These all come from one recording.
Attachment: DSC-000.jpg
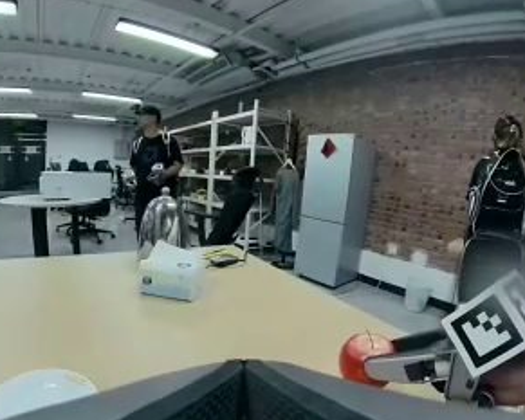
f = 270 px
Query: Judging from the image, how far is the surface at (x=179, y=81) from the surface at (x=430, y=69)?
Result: Around 382 cm.
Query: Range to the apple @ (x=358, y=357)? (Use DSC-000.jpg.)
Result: Around 32 cm.
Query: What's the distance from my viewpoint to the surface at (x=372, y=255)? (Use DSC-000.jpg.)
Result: Around 289 cm.
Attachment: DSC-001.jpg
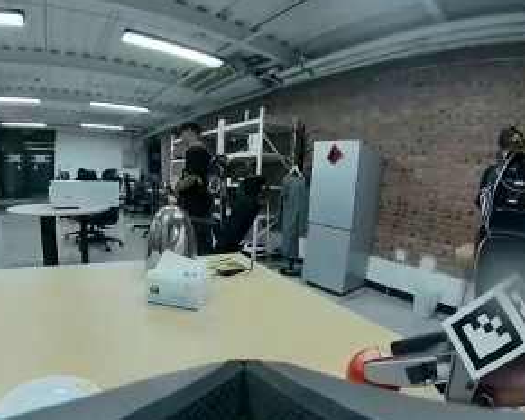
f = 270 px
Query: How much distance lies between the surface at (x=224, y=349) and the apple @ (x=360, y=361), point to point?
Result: Around 24 cm.
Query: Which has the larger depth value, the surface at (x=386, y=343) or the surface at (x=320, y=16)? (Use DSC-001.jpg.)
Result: The surface at (x=320, y=16).
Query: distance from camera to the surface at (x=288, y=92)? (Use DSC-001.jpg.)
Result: Around 379 cm.
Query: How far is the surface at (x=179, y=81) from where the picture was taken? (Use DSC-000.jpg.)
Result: Around 444 cm.
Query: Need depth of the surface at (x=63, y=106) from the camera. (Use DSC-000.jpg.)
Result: Around 438 cm.
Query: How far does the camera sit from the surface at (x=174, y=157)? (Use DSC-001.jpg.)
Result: Around 466 cm.
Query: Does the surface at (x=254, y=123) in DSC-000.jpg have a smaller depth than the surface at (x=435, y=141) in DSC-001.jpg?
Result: No.
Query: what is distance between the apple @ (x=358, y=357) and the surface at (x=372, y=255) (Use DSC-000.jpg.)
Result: Around 281 cm.
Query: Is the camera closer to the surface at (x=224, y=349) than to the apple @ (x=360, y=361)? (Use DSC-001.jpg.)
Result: No.
